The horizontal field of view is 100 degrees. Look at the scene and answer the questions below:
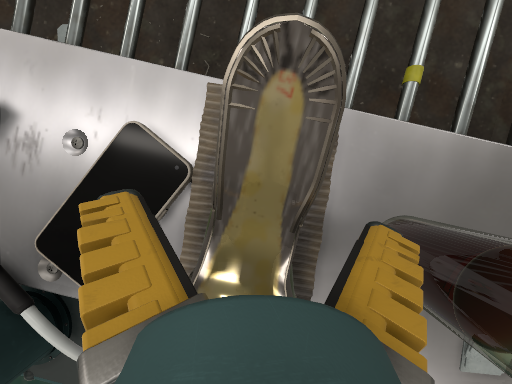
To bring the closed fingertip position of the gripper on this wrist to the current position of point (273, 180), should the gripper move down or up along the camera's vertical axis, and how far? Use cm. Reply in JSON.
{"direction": "up", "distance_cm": 2.6}

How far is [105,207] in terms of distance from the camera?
0.088m

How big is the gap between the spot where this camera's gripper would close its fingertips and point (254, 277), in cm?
2.9

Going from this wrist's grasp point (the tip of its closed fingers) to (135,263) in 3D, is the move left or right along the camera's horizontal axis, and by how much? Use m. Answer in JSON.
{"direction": "left", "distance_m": 0.036}

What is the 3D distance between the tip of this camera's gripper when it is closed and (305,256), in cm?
10.3

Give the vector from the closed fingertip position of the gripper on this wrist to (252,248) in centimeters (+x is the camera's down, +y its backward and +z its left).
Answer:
(1.1, -0.2, 0.1)

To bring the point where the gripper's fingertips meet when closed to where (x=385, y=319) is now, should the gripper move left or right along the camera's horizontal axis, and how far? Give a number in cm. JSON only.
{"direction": "right", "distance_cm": 3.9}

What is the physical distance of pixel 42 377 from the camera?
1.713 ft

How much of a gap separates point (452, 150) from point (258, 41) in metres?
0.212

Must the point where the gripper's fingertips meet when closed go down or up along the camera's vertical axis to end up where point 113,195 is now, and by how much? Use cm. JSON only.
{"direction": "up", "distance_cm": 1.9}

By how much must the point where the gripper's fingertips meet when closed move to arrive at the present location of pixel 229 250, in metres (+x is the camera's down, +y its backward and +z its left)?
(0.012, -0.003, 0.014)

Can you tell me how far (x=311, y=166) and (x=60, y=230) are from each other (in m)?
0.237

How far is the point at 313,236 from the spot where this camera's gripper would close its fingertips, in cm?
10.1

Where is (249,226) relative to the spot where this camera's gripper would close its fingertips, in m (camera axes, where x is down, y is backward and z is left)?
(-0.002, 0.001, 0.003)

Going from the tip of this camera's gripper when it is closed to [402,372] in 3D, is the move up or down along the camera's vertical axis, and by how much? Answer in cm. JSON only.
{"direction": "down", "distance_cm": 2.1}

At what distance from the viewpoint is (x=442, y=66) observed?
0.310m

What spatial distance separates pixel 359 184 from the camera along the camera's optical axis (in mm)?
202

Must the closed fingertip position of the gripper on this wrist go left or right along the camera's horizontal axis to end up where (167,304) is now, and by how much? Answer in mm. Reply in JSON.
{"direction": "left", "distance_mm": 23}

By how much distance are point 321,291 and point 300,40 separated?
0.669 feet

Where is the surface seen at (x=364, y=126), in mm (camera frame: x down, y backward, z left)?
(-61, -200, -101)
